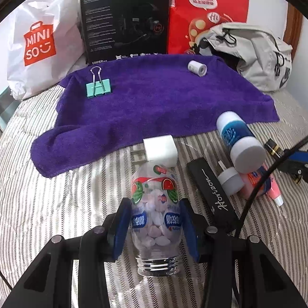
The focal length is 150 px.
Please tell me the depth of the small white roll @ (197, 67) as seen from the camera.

Looks like 25.8 cm.

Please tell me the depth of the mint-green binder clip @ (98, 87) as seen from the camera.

Looks like 22.0 cm.

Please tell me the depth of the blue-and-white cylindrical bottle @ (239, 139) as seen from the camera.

Looks like 11.9 cm.

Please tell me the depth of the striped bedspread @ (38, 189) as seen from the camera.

Looks like 13.2 cm.

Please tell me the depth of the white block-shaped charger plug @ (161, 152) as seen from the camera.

Looks like 13.2 cm.

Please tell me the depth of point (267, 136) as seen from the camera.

Looks like 18.3 cm.

